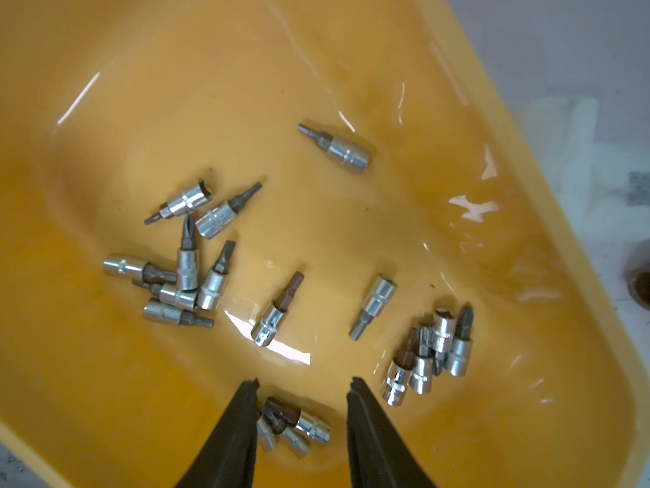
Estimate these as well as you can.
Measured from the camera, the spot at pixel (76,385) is 9.5 cm away.
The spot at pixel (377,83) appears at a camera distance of 9.1 cm.
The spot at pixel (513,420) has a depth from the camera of 12.6 cm.
